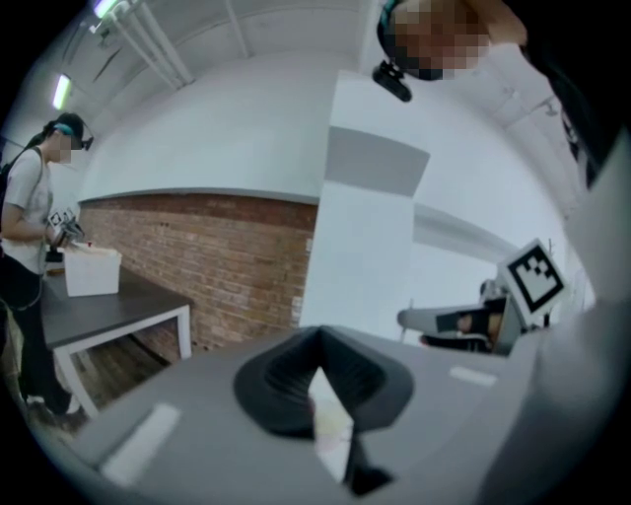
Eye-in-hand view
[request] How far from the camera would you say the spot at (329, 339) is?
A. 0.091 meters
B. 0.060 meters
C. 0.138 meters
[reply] A.
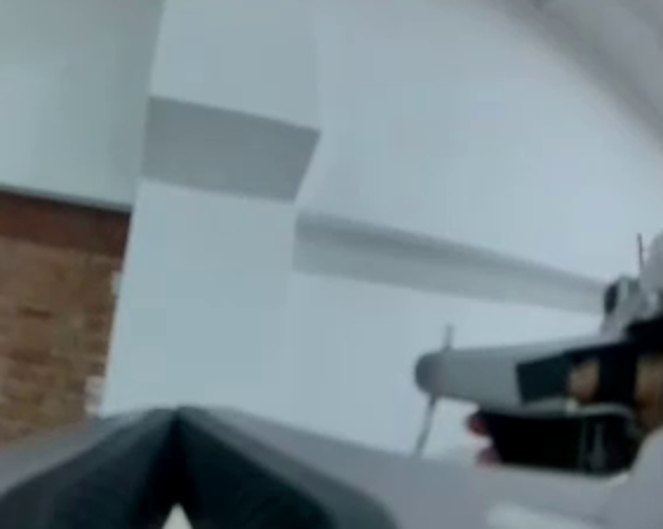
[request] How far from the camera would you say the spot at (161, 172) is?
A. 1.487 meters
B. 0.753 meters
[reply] B.
